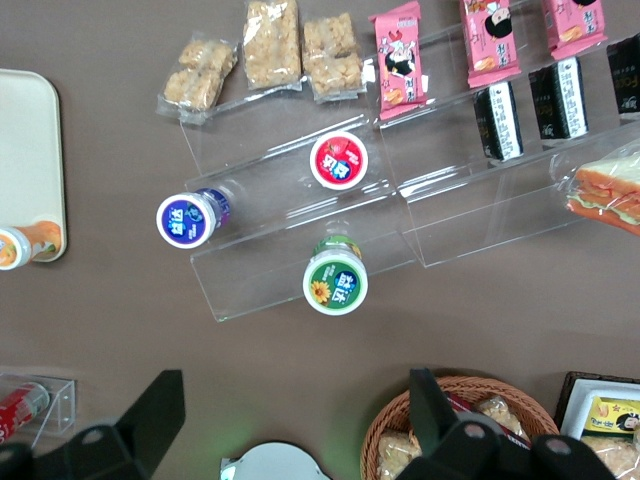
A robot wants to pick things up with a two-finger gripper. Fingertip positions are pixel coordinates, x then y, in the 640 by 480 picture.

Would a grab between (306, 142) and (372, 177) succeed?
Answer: Yes

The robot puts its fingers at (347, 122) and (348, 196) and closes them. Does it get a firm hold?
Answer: Yes

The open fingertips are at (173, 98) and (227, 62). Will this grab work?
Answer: No

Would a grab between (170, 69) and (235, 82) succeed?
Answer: Yes

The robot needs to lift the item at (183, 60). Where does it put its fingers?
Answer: [[169, 70], [231, 90]]

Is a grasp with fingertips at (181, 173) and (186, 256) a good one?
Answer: Yes

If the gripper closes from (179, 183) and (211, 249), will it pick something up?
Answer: Yes

